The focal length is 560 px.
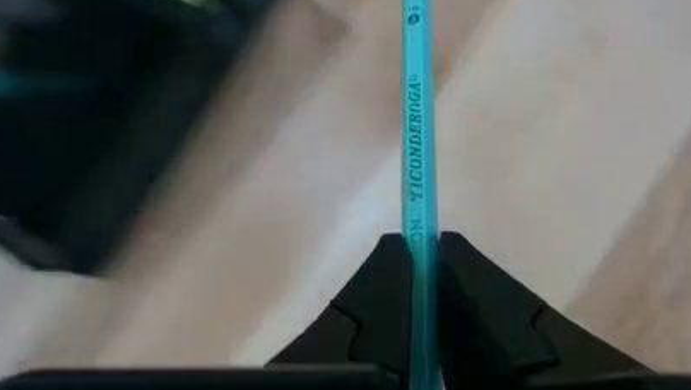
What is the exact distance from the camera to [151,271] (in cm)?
22.9

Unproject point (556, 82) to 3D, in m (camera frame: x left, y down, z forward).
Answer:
(-0.083, -0.044, 0.211)

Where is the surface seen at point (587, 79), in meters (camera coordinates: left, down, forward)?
(-0.095, -0.045, 0.209)

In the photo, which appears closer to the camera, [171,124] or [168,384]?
[168,384]

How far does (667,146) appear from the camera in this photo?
7.84 inches

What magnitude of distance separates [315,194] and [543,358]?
0.17 meters

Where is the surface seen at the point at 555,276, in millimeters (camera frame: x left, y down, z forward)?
(-77, 30, 199)

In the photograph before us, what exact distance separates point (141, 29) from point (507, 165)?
0.16m

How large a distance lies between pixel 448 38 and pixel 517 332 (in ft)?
0.58

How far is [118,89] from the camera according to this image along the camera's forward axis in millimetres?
236

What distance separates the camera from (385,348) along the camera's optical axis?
0.06 m

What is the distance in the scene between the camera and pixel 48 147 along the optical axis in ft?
0.76

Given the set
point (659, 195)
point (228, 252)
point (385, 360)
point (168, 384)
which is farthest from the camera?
point (228, 252)

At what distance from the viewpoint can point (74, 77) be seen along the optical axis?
9.20 inches

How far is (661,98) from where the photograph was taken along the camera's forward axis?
0.664 ft

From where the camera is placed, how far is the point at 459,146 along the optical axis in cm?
21.4

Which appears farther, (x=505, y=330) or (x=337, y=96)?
(x=337, y=96)

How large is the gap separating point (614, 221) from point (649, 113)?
44 millimetres

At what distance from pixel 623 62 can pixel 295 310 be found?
15.9 centimetres

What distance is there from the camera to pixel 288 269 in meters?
0.22

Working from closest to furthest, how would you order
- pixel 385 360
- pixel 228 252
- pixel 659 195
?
pixel 385 360 → pixel 659 195 → pixel 228 252

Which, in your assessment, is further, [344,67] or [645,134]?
[344,67]

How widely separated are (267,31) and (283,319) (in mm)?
120
